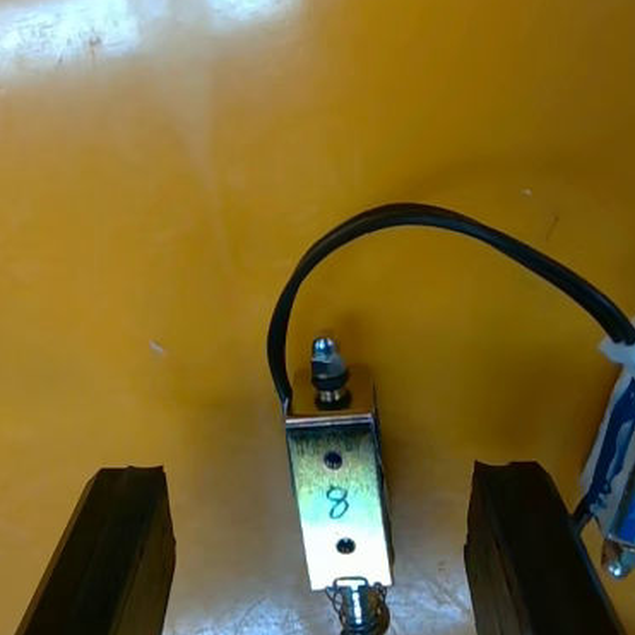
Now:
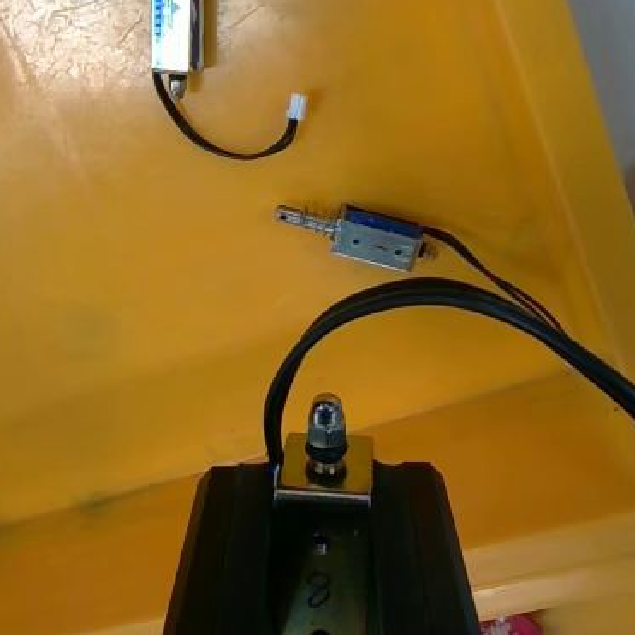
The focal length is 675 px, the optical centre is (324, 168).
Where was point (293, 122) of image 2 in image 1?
out of view
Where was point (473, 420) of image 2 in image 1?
out of view
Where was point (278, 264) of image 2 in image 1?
out of view
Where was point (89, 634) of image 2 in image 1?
out of view
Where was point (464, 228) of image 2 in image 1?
out of view
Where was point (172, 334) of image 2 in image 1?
out of view
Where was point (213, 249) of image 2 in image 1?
out of view
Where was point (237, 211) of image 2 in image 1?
out of view
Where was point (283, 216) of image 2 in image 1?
out of view
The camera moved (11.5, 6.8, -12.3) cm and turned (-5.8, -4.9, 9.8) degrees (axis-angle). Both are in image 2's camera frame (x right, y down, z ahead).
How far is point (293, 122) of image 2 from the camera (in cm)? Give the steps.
Match in image 1: out of view, so can't triangulate
Depth by eye: about 22.6 cm
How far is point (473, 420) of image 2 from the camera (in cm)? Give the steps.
Match in image 1: out of view, so can't triangulate
Depth by eye: about 26.0 cm
